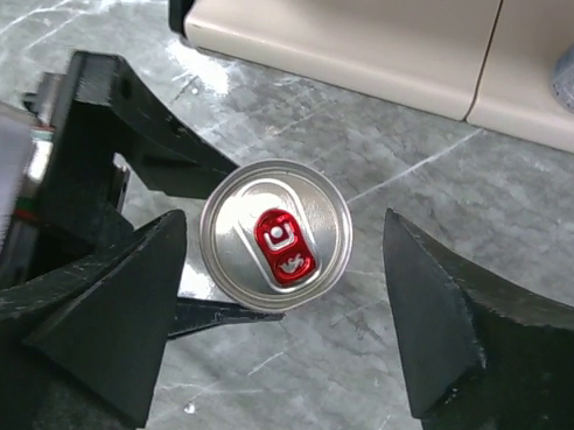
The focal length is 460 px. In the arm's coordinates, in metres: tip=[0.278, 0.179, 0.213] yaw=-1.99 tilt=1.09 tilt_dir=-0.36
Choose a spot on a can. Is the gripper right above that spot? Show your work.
Can: pixel (274, 228)
Spot straight below the gripper: (286, 224)
Error right in the picture ≈ -0.004 m
Error up in the picture ≈ -0.001 m
Picture right, in the arm's axes = (cos(yaw), sin(yaw)) = (cos(-1.99), sin(-1.99)) = (-0.407, -0.913)
Picture up, in the arm's axes = (-sin(yaw), cos(yaw)) = (0.913, -0.407)
Move = error right * picture right + error up * picture up = -0.004 * (-0.407, -0.913) + (-0.001) * (0.913, -0.407) = (0.001, 0.004) m
Target = tip + move = (0.278, 0.179) + (0.001, 0.004) = (0.279, 0.183) m
Distance to move = sqrt(0.001^2 + 0.004^2) = 0.004 m
Lined up (within 0.02 m)? 0.004 < 0.02, so yes
